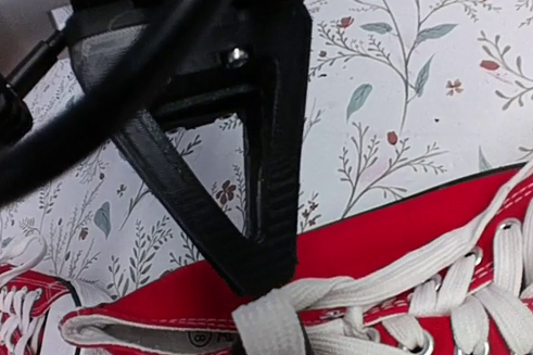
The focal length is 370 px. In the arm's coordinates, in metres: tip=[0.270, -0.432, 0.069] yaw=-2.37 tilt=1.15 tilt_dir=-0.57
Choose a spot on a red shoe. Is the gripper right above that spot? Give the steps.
Red shoe: at (472, 291)
Going straight down, the gripper lands at: (342, 343)
Error right in the image ≈ 0.055 m
Error up in the image ≈ 0.005 m
Image right, in the arm's axes = (cos(yaw), sin(yaw)) = (cos(-2.37), sin(-2.37)) = (-0.717, -0.697)
Image up, in the arm's axes = (-sin(yaw), cos(yaw)) = (0.697, -0.717)
Move = error right · image right + error up · image up = 0.055 · (-0.717, -0.697) + 0.005 · (0.697, -0.717) = (-0.036, -0.042) m
New position = tip + move = (0.270, -0.432) + (-0.036, -0.042) = (0.234, -0.474) m
Length of the move = √((-0.036)² + (-0.042)²) = 0.055 m
Lined up (within 0.02 m)? 0.055 ≥ 0.02, so no
